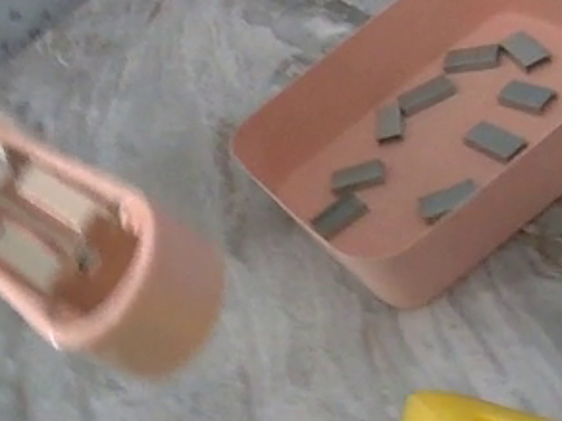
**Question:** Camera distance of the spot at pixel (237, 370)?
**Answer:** ~34.2 centimeters

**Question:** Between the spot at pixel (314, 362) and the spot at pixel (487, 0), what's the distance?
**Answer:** ~22.1 centimeters

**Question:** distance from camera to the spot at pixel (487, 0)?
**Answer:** ~41.9 centimeters

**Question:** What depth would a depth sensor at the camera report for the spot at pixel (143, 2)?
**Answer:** ~64.0 centimeters

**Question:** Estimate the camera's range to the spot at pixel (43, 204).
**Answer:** ~11.6 centimeters

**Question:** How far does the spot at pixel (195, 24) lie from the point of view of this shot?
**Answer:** ~57.3 centimeters

